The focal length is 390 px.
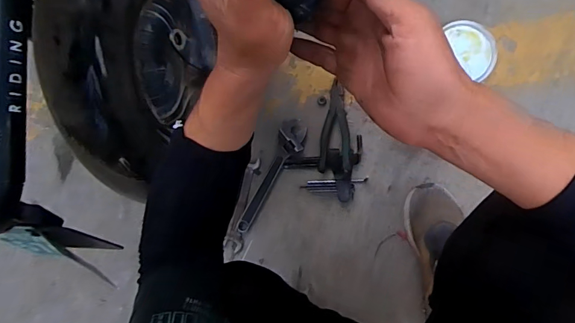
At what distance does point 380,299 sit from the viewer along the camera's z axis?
0.74 meters

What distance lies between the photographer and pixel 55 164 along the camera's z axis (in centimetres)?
75.4

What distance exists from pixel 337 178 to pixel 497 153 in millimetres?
512

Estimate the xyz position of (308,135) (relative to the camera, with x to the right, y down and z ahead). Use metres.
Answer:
(0.043, -0.050, 0.750)

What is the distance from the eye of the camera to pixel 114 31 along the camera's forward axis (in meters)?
0.43

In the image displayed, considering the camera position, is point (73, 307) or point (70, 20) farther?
point (73, 307)

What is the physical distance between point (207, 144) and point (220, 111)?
32 mm

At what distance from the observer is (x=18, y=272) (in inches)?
29.30

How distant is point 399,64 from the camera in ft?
0.74

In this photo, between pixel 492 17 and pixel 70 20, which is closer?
pixel 70 20

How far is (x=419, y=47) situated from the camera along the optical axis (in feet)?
0.71

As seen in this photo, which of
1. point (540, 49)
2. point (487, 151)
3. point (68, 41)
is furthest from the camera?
point (540, 49)

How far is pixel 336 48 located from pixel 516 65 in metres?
0.59

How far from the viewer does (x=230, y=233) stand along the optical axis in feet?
2.46

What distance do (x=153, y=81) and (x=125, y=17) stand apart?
0.294 feet

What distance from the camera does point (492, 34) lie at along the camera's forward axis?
711 mm

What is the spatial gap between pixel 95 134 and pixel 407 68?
359 mm

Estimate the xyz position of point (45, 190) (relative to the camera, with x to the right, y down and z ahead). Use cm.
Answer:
(-45.7, 5.4, 76.5)

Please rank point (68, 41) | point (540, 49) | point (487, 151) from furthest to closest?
point (540, 49) > point (68, 41) > point (487, 151)

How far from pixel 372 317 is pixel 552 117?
1.694 ft

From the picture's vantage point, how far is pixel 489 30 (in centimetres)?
71.3

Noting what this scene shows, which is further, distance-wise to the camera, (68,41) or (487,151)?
(68,41)

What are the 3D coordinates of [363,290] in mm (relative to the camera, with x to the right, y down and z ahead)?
(147, 248, 746)
